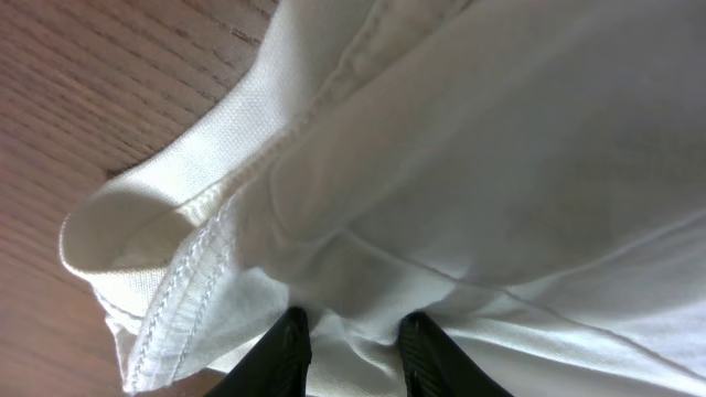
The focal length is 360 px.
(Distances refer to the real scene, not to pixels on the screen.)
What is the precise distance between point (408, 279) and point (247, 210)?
1.50 inches

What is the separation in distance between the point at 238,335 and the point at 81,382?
129 millimetres

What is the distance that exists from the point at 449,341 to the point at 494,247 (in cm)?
2.1

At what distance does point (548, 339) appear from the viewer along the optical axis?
85 millimetres

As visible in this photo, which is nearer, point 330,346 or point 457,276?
point 457,276

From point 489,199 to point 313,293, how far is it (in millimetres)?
45

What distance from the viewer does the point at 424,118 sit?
2.30 inches

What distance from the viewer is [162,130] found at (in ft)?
0.24

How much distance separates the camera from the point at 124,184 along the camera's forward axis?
82 mm

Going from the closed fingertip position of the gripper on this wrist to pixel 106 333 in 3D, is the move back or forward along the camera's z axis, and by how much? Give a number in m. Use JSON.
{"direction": "forward", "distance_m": 0.036}

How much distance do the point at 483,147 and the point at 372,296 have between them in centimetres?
4.1

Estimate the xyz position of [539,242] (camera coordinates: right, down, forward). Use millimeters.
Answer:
(36, 8, 70)

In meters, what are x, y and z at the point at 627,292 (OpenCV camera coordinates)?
(0.056, 0.019, 0.073)

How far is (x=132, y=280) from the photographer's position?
94 millimetres

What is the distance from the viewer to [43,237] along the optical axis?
0.10 metres

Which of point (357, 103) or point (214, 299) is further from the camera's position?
point (214, 299)

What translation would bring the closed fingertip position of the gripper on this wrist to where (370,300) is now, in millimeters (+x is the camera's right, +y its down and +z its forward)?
(4, -10, -13)

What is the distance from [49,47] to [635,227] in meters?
0.11

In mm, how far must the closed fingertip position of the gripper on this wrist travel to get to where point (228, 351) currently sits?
38

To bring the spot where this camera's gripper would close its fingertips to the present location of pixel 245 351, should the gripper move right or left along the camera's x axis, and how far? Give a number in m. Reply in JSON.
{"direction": "left", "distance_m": 0.031}

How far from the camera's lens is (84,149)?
7.9cm

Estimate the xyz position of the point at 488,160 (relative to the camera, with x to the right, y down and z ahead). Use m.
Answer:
(0.023, -0.007, 0.063)

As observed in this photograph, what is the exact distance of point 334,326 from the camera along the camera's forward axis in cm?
9.2

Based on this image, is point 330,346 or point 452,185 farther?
point 330,346

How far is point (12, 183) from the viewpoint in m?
0.09
